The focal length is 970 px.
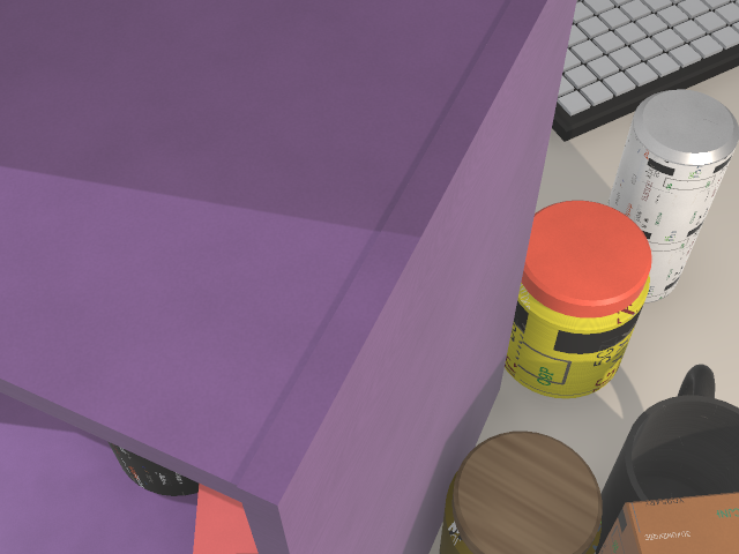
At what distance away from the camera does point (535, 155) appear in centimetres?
37.0

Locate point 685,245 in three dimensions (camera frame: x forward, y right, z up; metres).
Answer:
(0.551, 0.177, 0.018)

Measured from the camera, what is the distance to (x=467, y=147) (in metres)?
0.252

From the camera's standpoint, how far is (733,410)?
0.455 metres

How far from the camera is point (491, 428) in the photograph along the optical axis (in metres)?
0.551

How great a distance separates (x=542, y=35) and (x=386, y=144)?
7.5cm

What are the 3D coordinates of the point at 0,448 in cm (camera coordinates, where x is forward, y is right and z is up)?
(53.7, -20.8, -9.7)

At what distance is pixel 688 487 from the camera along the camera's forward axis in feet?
1.724

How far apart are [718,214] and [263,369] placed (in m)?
0.494

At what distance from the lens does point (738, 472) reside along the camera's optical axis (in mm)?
480

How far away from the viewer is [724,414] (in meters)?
0.460

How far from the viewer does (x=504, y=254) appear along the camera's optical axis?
0.384 m

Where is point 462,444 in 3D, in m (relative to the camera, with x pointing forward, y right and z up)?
(0.481, 0.046, -0.083)

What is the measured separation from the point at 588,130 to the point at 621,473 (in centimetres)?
30.1

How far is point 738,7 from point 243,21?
0.554 meters

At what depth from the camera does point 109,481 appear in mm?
525

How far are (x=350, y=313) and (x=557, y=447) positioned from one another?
0.804 feet
